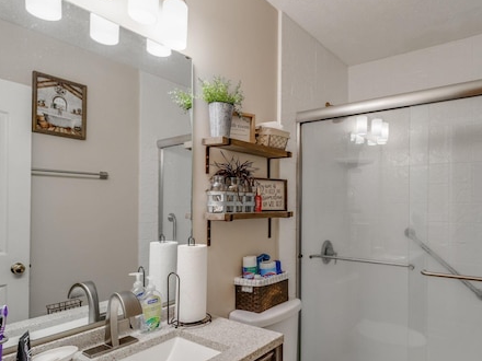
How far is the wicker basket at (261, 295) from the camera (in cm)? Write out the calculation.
Edge pixels: (234, 296), (289, 291)
Physical size: about 27.2 cm
Size in the image = sqrt((289 - 234)^2 + (296 - 291)^2) = 55 px
Focal length: about 340 px
Distance = focal length * physical size / size in the image = 340 * 27.2 / 55 = 168.1 cm
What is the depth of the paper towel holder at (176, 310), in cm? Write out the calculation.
Edge pixels: (170, 273), (208, 323)
Physical size: about 24.6 cm
Size in the image = sqrt((208 - 170)^2 + (323 - 273)^2) = 63 px
Distance = focal length * physical size / size in the image = 340 * 24.6 / 63 = 132.8 cm
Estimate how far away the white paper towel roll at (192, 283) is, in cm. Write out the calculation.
Edge pixels: (192, 244), (191, 323)
Physical size: about 30.8 cm
Size in the image = sqrt((192 - 191)^2 + (323 - 244)^2) = 79 px
Distance = focal length * physical size / size in the image = 340 * 30.8 / 79 = 132.6 cm
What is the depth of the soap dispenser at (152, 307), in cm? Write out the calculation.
Edge pixels: (149, 278), (149, 331)
Physical size: about 19.5 cm
Size in the image = 331 - 278 = 53 px
Distance = focal length * physical size / size in the image = 340 * 19.5 / 53 = 125.1 cm
